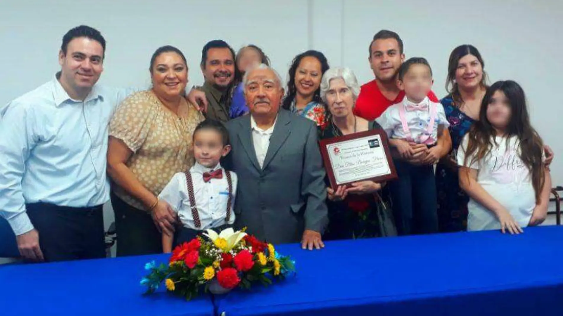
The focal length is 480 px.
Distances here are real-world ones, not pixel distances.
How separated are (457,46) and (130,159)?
10.0 feet

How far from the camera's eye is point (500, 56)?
4.40 metres

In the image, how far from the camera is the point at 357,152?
8.92ft

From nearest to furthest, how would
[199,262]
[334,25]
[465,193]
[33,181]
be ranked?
[199,262], [33,181], [465,193], [334,25]

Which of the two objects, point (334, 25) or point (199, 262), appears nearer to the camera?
point (199, 262)

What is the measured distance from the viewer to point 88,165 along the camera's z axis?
2.56 m

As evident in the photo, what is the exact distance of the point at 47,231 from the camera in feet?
8.25

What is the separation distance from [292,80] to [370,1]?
141cm

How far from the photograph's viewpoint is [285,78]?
394cm

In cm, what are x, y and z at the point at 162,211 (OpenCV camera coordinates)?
(-65, 29, 261)

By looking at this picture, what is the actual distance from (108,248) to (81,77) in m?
1.39

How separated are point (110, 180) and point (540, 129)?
3.90m

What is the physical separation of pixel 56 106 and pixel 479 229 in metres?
2.54

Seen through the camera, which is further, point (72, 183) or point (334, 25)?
point (334, 25)

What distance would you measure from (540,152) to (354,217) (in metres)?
1.17

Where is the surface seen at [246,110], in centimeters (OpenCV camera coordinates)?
(-22, -30, 301)

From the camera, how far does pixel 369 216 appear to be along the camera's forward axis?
2.88 metres

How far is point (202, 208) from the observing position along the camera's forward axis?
2.56 meters

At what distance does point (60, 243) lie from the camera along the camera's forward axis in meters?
2.53

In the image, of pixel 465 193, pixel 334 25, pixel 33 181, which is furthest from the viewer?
pixel 334 25

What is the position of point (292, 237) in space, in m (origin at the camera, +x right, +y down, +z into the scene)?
(0.06, 0.44, 2.64)

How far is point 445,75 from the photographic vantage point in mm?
4297
